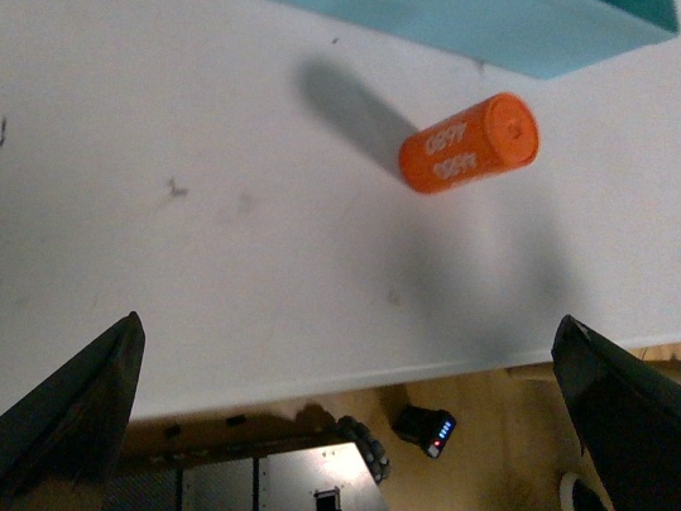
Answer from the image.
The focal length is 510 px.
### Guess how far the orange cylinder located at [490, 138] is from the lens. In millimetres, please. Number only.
281

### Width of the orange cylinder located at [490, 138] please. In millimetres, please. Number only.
41

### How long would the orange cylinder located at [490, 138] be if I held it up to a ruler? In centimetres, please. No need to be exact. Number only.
9

